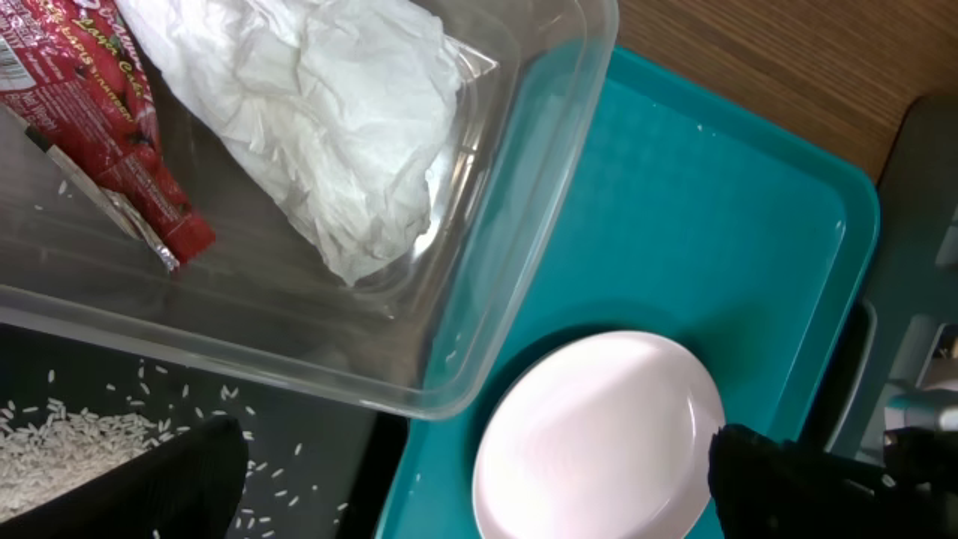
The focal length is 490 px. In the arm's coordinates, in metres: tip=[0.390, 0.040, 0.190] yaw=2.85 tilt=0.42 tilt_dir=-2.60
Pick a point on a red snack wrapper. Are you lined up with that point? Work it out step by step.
Red snack wrapper: at (75, 87)
Going straight down, the gripper lands at: (383, 280)
Offset right in the picture ≈ -0.124 m
Offset up in the picture ≈ 0.090 m
Picture right, in the arm's axes = (cos(yaw), sin(yaw)) = (cos(2.85), sin(2.85)) = (-0.958, 0.287)
Picture up, in the arm's axes = (-sin(yaw), cos(yaw)) = (-0.287, -0.958)
Move = offset right * picture right + offset up * picture up = -0.124 * (-0.958, 0.287) + 0.090 * (-0.287, -0.958) = (0.093, -0.122) m
Goal = tip + move = (0.390, 0.040) + (0.093, -0.122) = (0.483, -0.082) m
Length of the move = sqrt(0.093^2 + (-0.122)^2) = 0.153 m
Lined up (within 0.02 m)? 0.153 >= 0.02, so no
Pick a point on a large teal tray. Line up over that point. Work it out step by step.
Large teal tray: at (710, 247)
Going straight down, the gripper lands at: (383, 280)
Offset right in the picture ≈ 0.225 m
Offset up in the picture ≈ 0.014 m
Picture right, in the arm's axes = (cos(yaw), sin(yaw)) = (cos(2.85), sin(2.85)) = (-0.958, 0.287)
Picture up, in the arm's axes = (-sin(yaw), cos(yaw)) = (-0.287, -0.958)
Move = offset right * picture right + offset up * picture up = 0.225 * (-0.958, 0.287) + 0.014 * (-0.287, -0.958) = (-0.220, 0.051) m
Goal = tip + move = (0.390, 0.040) + (-0.220, 0.051) = (0.170, 0.091) m
Length of the move = sqrt((-0.220)^2 + 0.051^2) = 0.226 m
Lined up before moving (within 0.02 m)? 0.226 >= 0.02, so no
